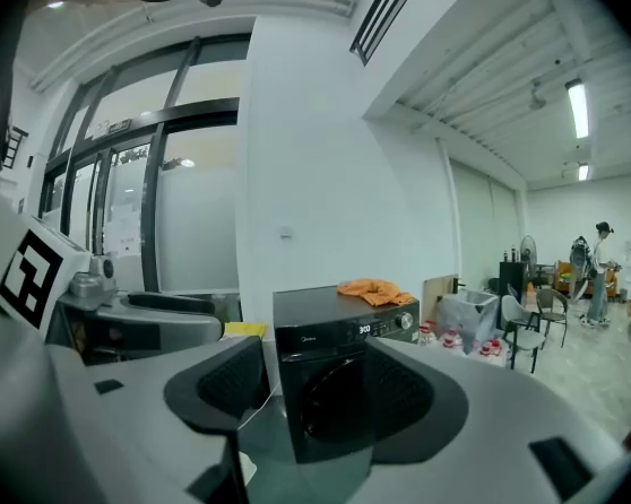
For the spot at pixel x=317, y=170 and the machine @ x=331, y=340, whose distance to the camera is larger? The spot at pixel x=317, y=170
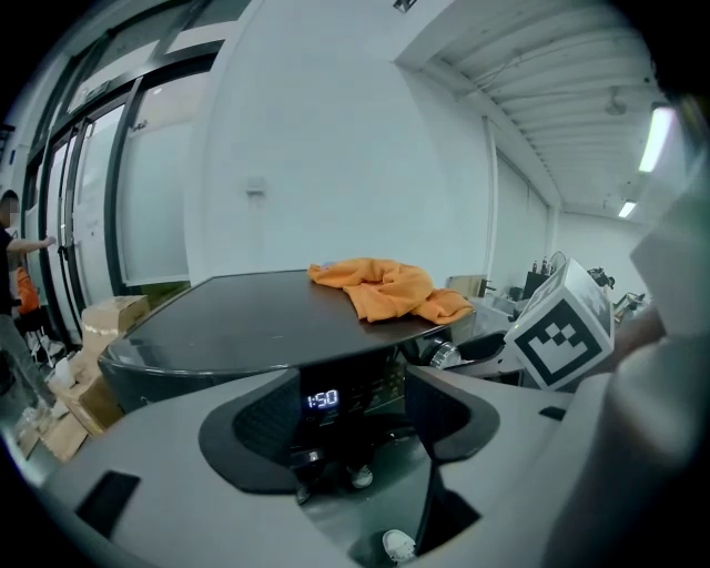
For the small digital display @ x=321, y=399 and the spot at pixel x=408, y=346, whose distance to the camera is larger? The spot at pixel x=408, y=346
